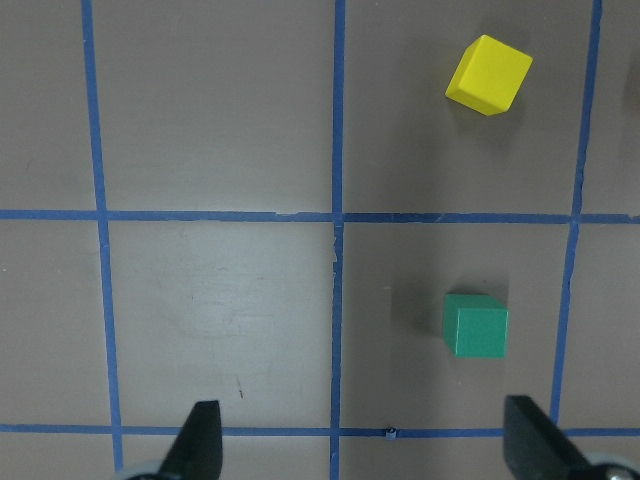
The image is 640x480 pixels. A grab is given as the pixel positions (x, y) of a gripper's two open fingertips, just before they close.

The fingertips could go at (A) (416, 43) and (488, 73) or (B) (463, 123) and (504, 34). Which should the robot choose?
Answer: B

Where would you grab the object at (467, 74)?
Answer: [[448, 62], [517, 95]]

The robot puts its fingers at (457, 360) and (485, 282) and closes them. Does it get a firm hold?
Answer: Yes

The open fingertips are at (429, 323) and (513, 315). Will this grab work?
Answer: Yes

